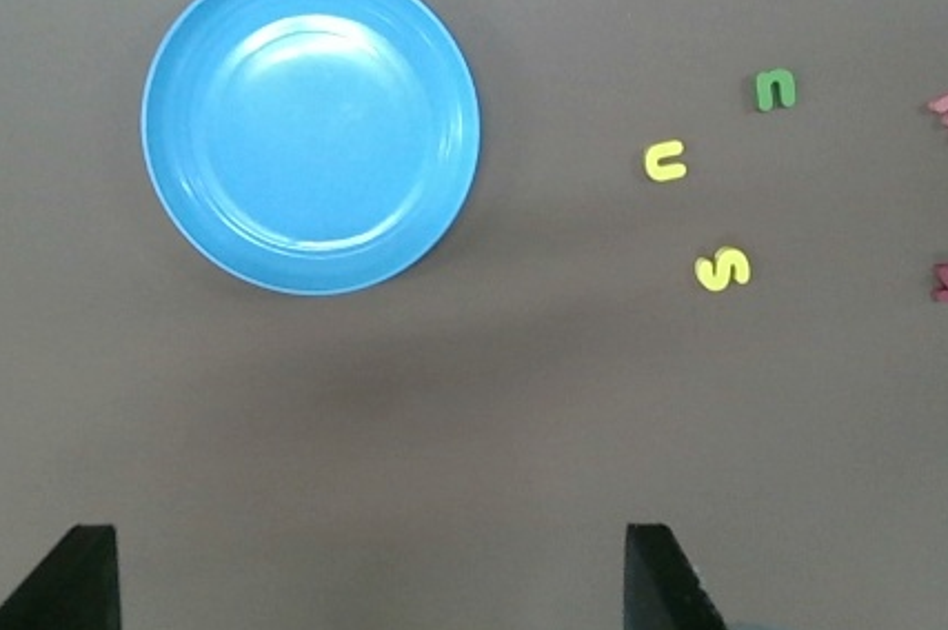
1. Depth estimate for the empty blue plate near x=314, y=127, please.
52.1 centimeters
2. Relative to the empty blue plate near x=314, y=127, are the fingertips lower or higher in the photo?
Lower
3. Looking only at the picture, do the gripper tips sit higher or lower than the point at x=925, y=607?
Higher
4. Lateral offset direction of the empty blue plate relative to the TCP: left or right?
Left
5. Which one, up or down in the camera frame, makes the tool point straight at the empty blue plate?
Up
